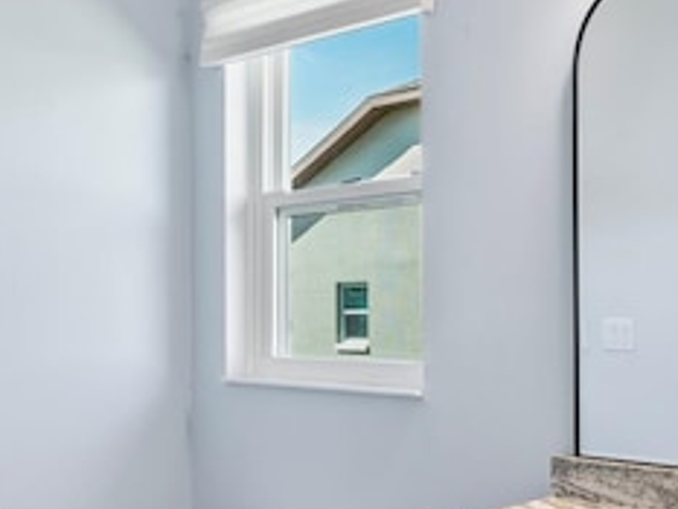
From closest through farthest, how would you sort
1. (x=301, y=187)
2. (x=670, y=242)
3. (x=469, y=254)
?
(x=670, y=242)
(x=469, y=254)
(x=301, y=187)

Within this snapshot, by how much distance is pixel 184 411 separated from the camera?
267 cm

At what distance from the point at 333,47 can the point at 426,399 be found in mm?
945

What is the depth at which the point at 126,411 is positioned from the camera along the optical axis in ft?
8.31

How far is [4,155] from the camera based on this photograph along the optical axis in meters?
2.32

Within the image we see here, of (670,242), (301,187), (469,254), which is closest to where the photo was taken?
(670,242)

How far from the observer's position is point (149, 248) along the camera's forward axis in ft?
8.56

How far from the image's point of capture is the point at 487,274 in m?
2.02

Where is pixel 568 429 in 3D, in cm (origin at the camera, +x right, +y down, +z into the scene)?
(43, 33, 185)

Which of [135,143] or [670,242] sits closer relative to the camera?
[670,242]

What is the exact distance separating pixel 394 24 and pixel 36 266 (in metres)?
1.02

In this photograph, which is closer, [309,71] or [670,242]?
[670,242]

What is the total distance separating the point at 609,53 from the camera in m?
1.83

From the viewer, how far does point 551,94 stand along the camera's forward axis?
75.7 inches

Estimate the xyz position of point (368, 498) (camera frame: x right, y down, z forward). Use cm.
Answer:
(7, 56, 221)

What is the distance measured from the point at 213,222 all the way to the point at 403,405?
2.58 ft

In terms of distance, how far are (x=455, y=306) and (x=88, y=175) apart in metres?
1.01

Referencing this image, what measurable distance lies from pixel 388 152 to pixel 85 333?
867 millimetres

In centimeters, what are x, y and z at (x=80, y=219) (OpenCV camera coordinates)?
(-64, -8, 246)

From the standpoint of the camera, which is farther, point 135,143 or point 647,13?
point 135,143

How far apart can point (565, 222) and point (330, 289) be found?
765 millimetres

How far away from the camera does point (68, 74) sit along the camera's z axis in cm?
245

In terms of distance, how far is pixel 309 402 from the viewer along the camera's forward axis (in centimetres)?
236
